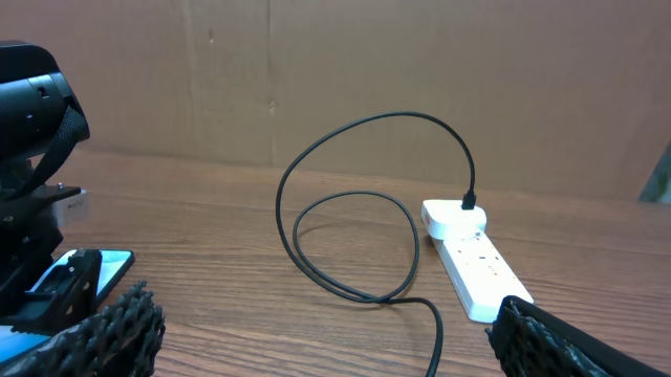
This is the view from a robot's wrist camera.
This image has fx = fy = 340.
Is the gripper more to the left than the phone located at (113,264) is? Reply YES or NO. NO
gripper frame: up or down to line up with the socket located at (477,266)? down
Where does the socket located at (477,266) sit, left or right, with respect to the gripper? right
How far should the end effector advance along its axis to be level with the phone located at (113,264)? about 220 millimeters
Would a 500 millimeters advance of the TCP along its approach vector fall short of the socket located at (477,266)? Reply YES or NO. NO
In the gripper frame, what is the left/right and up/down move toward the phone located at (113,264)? 235 millimeters to the left; 154 millimeters down
